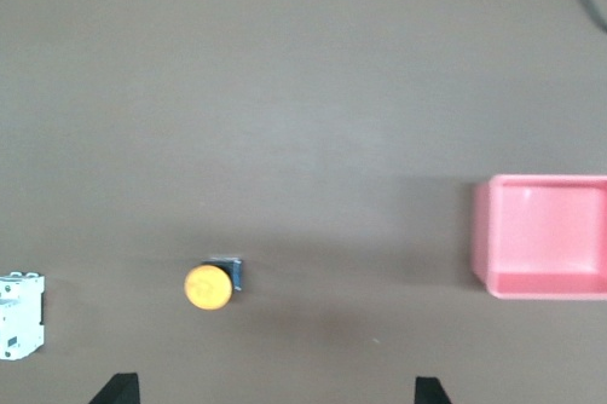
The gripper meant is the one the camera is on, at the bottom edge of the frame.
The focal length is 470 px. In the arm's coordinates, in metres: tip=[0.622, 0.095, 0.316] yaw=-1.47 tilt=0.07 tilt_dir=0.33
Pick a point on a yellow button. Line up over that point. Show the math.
Yellow button: pixel (208, 283)
Going straight down, the gripper lands at: (304, 262)
Gap right in the image ≈ -0.081 m
Gap up in the image ≈ -0.006 m
Image right, in the arm's axes = (cos(yaw), sin(yaw)) = (cos(-1.47), sin(-1.47)) = (0.101, -0.995)
Image up, in the arm's axes = (-sin(yaw), cos(yaw)) = (0.995, 0.101)
Move = gap right × image right + gap up × image up = -0.081 × (0.101, -0.995) + (-0.006) × (0.995, 0.101) = (-0.014, 0.080) m
Goal = tip + move = (0.622, 0.095) + (-0.014, 0.080) = (0.608, 0.175) m
Length of the move = √((-0.014)² + 0.080²) = 0.081 m
Lined up before the move (within 0.02 m)? 0.081 ≥ 0.02, so no
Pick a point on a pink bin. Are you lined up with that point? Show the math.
Pink bin: pixel (555, 237)
Going straight down, the gripper lands at: (304, 262)
Gap right in the image ≈ 0.258 m
Gap up in the image ≈ 0.023 m
Image right, in the arm's axes = (cos(yaw), sin(yaw)) = (cos(-1.47), sin(-1.47)) = (0.101, -0.995)
Image up, in the arm's axes = (-sin(yaw), cos(yaw)) = (0.995, 0.101)
Move = gap right × image right + gap up × image up = 0.258 × (0.101, -0.995) + 0.023 × (0.995, 0.101) = (0.049, -0.254) m
Goal = tip + move = (0.622, 0.095) + (0.049, -0.254) = (0.671, -0.159) m
Length of the move = √(0.049² + (-0.254)²) = 0.259 m
Lined up (within 0.02 m)? 0.259 ≥ 0.02, so no
